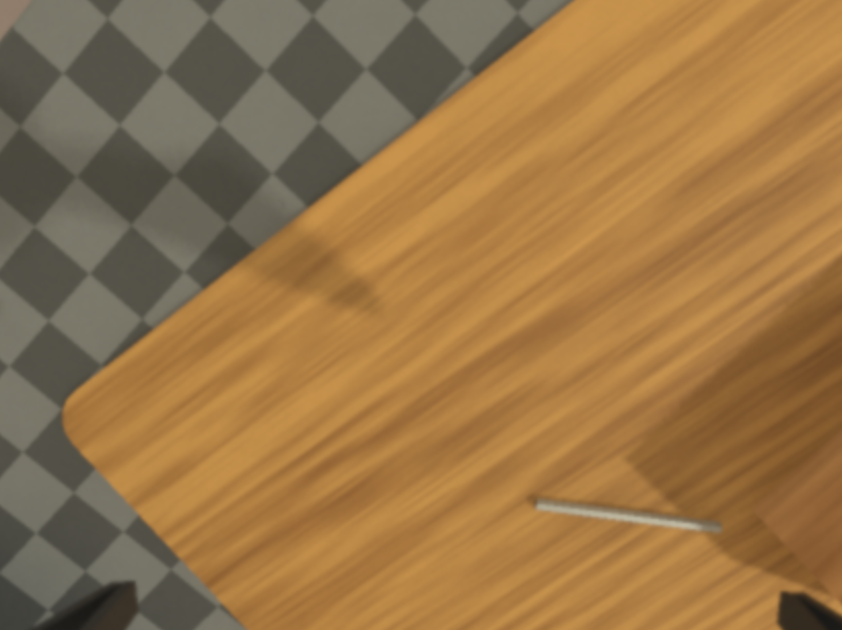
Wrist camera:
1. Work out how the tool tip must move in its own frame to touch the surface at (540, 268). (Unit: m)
You'd move 0.020 m right, 0.036 m up and 0.076 m forward.
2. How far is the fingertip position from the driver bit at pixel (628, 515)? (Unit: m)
approx 0.092 m
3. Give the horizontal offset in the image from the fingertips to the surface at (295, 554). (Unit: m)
My estimate is 0.042 m left.
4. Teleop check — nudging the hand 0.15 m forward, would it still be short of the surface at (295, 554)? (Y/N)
N
